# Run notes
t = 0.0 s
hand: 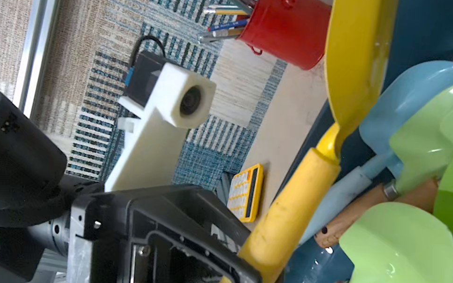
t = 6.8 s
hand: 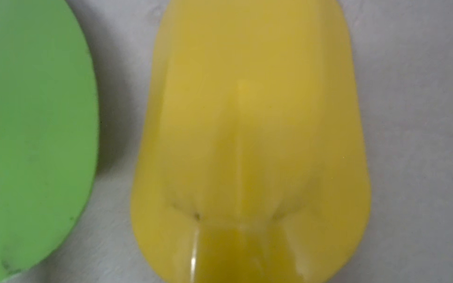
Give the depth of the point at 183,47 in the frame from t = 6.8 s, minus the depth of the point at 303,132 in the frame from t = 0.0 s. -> -336 millimeters
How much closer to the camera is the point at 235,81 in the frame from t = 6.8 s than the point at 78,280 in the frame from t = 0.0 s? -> 99 millimeters
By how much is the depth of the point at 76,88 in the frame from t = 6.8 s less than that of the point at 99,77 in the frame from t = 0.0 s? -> 501 millimeters
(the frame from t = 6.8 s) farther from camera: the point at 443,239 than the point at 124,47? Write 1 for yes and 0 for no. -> 0
